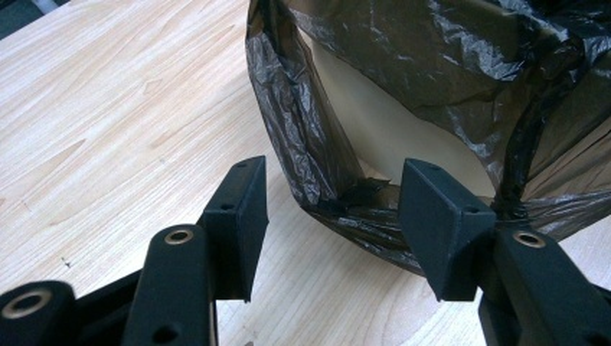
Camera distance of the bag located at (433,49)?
108 mm
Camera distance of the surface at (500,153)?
112 mm
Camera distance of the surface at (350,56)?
128 mm
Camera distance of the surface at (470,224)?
73 mm
